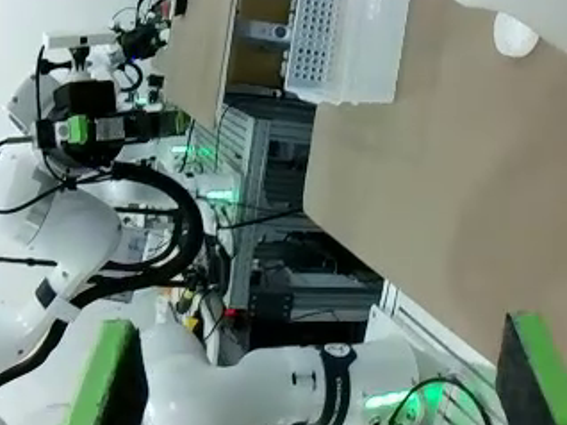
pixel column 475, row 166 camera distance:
60 cm
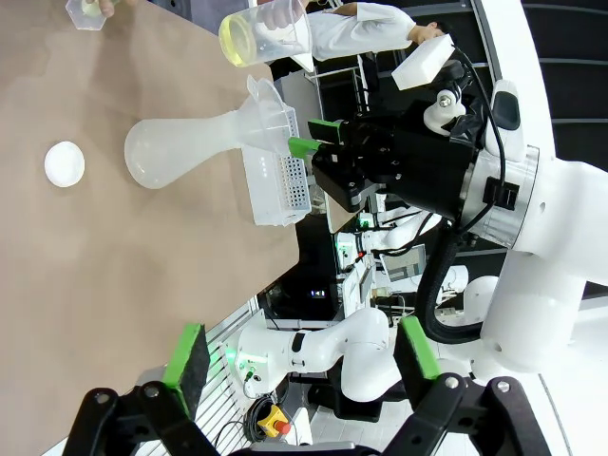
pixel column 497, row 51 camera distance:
321 cm
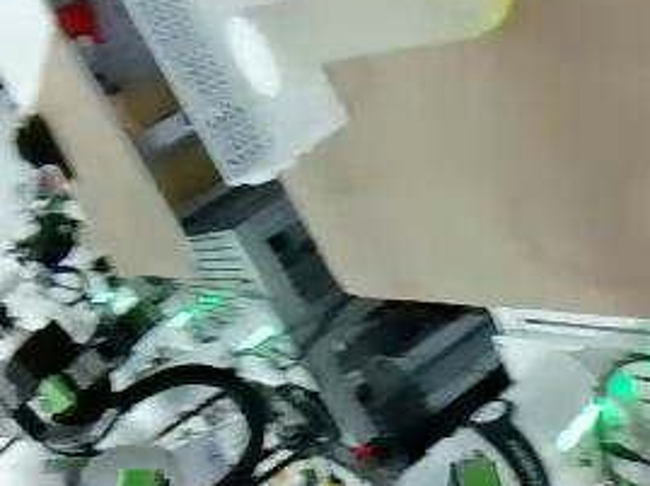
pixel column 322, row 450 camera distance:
205 cm
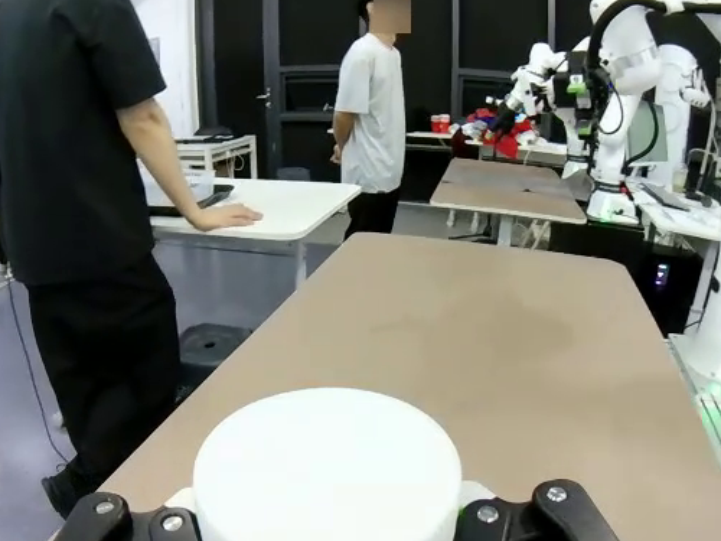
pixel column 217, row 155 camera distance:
395 cm
